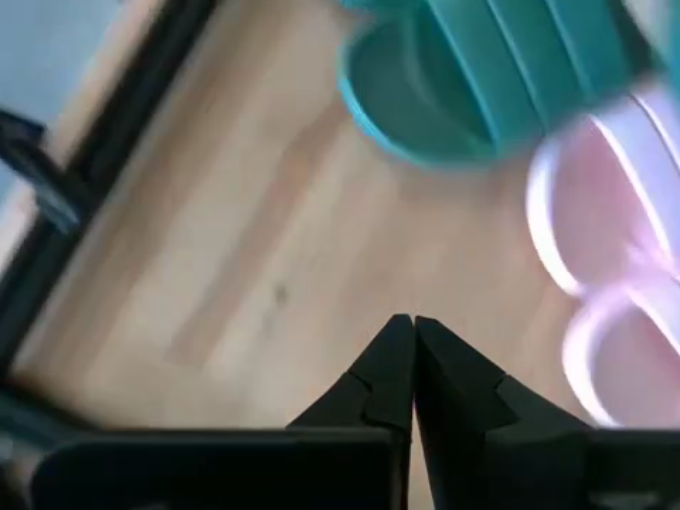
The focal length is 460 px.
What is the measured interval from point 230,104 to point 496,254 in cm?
17.8

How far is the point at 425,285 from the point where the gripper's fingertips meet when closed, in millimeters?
165

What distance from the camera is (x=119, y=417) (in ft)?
0.873

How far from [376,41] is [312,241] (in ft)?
0.375

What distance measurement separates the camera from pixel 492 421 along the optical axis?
59 millimetres

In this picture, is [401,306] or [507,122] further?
[401,306]

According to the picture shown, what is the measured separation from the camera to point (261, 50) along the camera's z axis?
26.7 centimetres

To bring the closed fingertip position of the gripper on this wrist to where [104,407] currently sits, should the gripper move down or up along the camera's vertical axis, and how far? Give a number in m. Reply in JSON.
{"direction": "down", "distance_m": 0.065}

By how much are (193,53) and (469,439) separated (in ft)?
0.872

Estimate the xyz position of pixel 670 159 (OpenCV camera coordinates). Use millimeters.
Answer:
(175, -51, 228)

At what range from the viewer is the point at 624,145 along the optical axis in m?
0.230

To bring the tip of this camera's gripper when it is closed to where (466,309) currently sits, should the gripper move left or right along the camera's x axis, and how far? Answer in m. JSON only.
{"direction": "right", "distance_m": 0.057}

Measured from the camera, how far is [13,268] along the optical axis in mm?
255

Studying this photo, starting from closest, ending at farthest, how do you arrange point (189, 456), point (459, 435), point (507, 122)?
point (189, 456) < point (459, 435) < point (507, 122)

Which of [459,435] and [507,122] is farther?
[507,122]

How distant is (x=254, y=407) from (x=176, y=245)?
10.2 cm

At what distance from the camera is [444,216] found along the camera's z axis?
0.886 feet

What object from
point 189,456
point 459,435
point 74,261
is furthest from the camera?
point 74,261

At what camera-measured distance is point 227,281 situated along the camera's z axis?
0.267 m

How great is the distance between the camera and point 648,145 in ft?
0.751

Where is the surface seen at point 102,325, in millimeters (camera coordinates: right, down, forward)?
(-131, 39, 266)

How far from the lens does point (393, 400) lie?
6.5 cm

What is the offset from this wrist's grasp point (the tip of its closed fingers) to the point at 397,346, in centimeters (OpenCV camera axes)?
(-0.9, -0.3, -2.3)

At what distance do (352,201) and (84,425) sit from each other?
0.640ft

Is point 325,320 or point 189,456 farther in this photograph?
point 325,320

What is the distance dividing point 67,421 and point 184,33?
221 millimetres

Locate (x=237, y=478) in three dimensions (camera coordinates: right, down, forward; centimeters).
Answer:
(-0.8, 1.7, 3.6)
